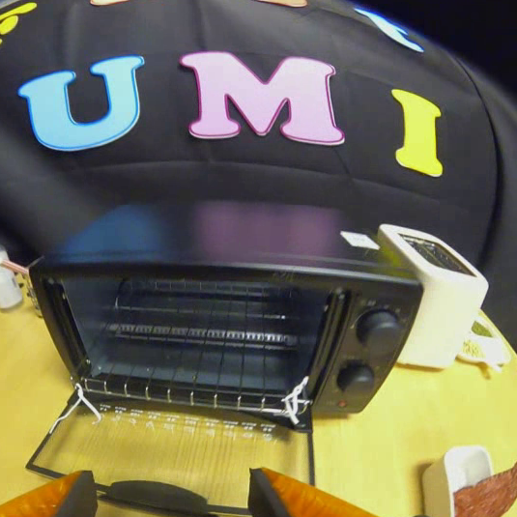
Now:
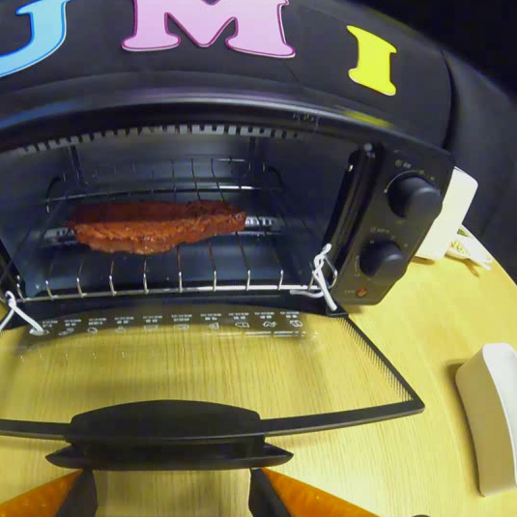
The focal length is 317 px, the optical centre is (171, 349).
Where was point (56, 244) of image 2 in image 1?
[119, 336]
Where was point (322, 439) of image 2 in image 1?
out of view
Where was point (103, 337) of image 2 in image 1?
[142, 416]
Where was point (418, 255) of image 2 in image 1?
[426, 363]
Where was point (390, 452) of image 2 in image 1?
out of view
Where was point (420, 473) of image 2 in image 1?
out of view
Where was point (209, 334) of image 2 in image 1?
[219, 425]
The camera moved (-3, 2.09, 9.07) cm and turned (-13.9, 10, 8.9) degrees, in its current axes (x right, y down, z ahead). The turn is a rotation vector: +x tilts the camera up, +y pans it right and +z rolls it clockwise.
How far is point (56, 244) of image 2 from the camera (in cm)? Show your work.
Same point in image 1: (119, 336)
Lens distortion: too large to triangulate
Depth by eye ≈ 30.1 cm
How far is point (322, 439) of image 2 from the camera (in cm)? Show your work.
Same point in image 1: out of view, so can't triangulate
Depth by eye ≈ 19.5 cm
